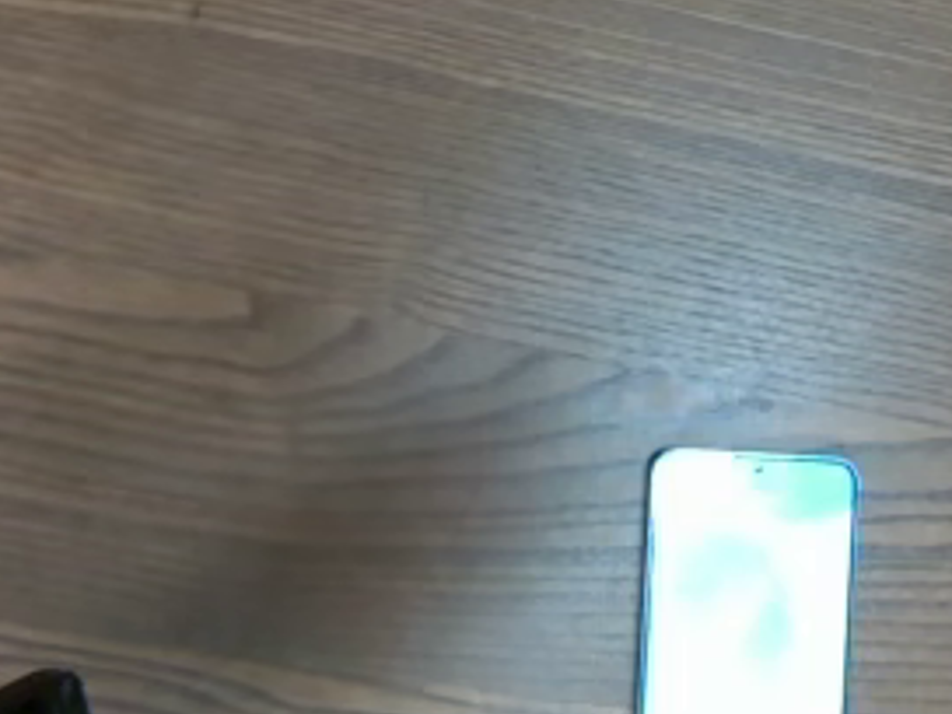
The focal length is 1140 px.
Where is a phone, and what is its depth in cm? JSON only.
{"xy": [754, 512], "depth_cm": 40.4}
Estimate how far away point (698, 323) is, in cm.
41.3
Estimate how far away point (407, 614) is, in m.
0.391
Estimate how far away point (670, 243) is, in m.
0.412
